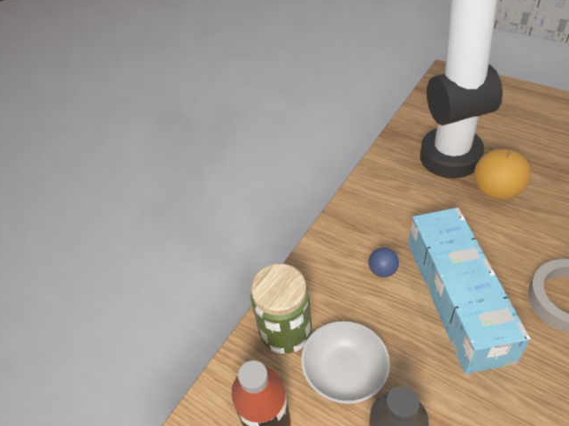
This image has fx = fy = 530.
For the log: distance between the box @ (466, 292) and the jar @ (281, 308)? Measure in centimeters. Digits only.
23.5
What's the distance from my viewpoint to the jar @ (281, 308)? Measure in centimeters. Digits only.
63.1
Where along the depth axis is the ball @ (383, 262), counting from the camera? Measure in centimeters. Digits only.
75.3
